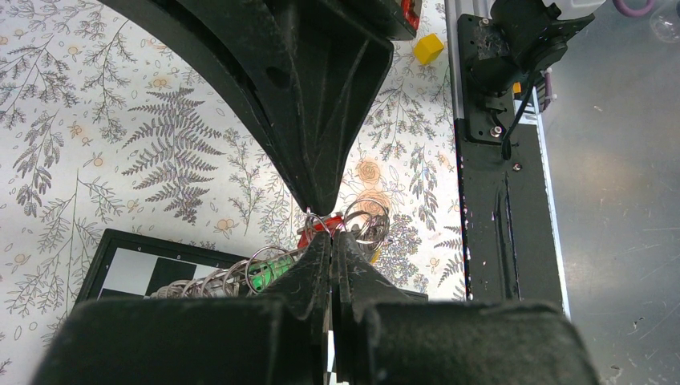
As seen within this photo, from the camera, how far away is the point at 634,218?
0.461 metres

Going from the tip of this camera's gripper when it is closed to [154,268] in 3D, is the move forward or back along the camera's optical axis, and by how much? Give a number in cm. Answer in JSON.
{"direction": "forward", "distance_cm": 16.1}

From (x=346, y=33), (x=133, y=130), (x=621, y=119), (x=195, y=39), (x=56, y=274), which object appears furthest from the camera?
(x=621, y=119)

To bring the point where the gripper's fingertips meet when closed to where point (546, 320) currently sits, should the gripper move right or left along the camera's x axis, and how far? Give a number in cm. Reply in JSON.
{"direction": "right", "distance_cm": 2.1}

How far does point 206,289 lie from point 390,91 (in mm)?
314

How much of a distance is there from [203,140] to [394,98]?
0.236 metres

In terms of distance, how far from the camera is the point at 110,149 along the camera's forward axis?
0.351 m

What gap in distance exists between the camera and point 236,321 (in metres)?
0.032

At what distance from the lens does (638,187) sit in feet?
1.570

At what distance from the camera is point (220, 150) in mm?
374

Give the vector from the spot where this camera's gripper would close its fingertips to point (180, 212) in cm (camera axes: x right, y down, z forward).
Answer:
(-16.1, -0.2, 19.8)

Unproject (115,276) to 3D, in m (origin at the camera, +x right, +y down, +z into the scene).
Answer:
(-0.200, 0.071, 0.302)

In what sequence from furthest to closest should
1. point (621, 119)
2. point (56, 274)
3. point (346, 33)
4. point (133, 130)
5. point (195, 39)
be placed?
point (621, 119) → point (133, 130) → point (56, 274) → point (346, 33) → point (195, 39)

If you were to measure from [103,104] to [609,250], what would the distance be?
62.5 centimetres

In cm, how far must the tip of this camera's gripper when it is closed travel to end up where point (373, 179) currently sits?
25.8

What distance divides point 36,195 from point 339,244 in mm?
354

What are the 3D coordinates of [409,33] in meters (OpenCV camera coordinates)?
(0.026, -0.062, 0.131)

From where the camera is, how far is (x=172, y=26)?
9.2cm

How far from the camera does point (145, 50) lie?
0.389m

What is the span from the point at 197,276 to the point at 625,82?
0.664 meters

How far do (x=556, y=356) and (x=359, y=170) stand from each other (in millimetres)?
375

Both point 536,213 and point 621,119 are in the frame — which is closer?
point 536,213

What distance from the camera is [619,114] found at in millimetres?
511

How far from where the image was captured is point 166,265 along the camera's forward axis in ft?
1.027

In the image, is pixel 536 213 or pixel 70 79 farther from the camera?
pixel 536 213

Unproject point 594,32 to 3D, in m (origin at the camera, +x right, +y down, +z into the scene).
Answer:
(0.408, -0.264, 0.550)
